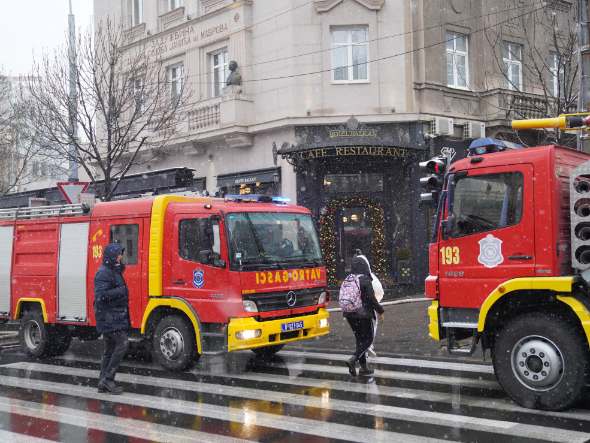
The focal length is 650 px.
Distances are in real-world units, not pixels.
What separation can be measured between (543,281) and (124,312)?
17.4 ft

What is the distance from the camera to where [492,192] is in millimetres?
7230

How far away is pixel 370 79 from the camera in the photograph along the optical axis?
19826 mm

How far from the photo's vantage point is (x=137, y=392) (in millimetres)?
8388

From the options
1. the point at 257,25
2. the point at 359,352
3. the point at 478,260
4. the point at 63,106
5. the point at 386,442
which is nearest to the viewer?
the point at 386,442

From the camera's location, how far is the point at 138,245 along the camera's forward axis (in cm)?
1035

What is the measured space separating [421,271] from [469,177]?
12491mm

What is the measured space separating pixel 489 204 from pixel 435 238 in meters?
0.83

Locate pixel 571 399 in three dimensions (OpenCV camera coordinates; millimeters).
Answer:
(2793, 1796, 6417)

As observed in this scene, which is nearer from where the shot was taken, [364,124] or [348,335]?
[348,335]

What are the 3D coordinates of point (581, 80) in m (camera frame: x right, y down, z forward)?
(4.77, -2.34, 10.59)

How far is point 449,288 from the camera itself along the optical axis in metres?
7.55

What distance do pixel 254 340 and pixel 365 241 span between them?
11368 millimetres

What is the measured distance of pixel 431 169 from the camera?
794cm

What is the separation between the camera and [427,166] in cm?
797

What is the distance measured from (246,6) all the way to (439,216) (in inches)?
618

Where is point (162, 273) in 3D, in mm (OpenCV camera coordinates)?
(-2042, 793, 10008)

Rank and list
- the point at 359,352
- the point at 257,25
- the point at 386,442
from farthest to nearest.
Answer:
the point at 257,25
the point at 359,352
the point at 386,442

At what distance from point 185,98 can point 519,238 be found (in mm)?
16276

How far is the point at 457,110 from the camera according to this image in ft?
67.3

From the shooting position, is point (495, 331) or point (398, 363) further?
point (398, 363)

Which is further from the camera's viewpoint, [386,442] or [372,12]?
[372,12]

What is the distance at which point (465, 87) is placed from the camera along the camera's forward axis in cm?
2099
